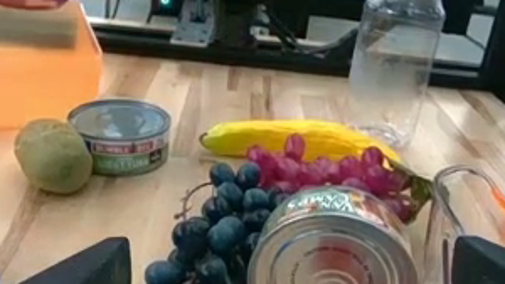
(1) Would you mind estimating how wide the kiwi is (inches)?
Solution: about 1.8 inches
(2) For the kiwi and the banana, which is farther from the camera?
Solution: the banana
